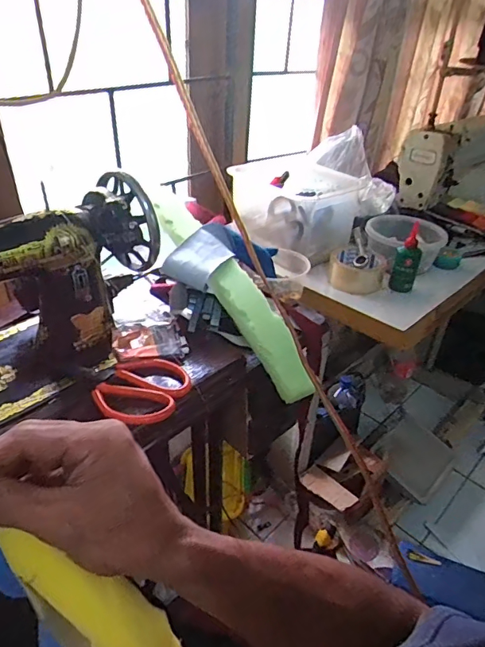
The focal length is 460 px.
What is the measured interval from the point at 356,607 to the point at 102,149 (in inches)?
32.36

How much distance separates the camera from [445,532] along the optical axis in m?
1.19

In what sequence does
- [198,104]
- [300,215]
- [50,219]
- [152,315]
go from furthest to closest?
[198,104] → [300,215] → [152,315] → [50,219]

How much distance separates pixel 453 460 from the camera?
134.8cm

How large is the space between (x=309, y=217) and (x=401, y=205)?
1.027ft

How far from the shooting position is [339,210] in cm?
83.9

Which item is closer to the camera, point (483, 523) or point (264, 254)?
point (264, 254)

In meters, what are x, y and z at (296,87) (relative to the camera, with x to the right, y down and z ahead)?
(0.130, -0.571, 1.107)

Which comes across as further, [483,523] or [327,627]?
[483,523]

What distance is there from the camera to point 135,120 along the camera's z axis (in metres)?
0.83

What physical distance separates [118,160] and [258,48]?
452mm

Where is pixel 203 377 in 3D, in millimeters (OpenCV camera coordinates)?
(-49, 68, 579)

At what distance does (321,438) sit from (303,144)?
2.478 ft

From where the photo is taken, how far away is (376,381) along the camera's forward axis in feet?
5.47

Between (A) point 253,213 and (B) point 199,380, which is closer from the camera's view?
(B) point 199,380

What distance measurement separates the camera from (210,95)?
94.5cm

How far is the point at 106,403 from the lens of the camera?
1.731 ft

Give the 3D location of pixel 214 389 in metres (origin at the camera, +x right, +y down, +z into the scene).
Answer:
(-0.048, 0.112, 0.776)

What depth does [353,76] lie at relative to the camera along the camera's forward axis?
3.535ft

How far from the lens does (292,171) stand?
38.23 inches

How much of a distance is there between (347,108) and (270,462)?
95.9 centimetres

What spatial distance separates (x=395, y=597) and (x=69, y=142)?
888 millimetres

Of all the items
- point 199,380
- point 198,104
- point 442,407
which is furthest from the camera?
point 442,407
